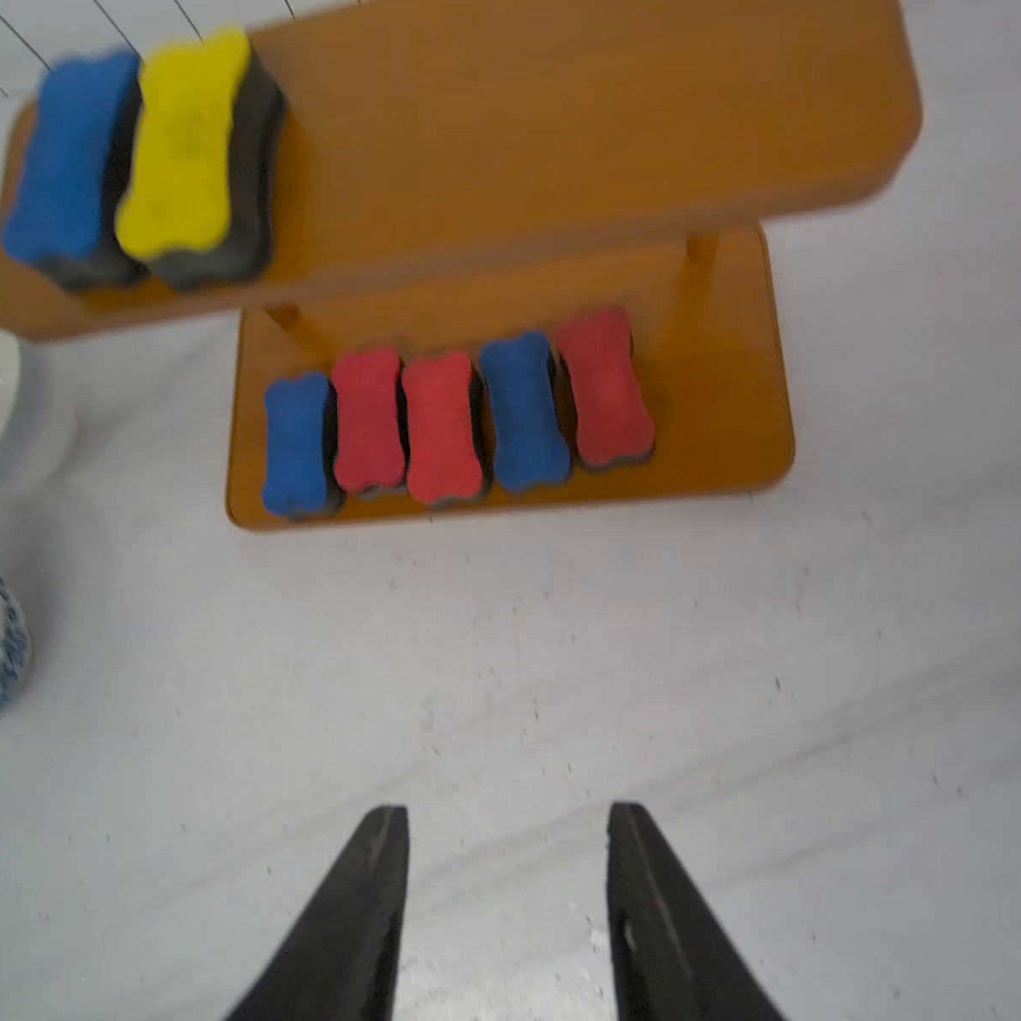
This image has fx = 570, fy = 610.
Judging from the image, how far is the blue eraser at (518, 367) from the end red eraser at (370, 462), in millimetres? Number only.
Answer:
85
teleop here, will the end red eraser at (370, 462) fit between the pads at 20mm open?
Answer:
no
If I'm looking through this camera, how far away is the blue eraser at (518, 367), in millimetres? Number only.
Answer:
276
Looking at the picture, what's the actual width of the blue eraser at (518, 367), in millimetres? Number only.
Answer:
31
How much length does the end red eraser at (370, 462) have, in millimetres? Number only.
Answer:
69
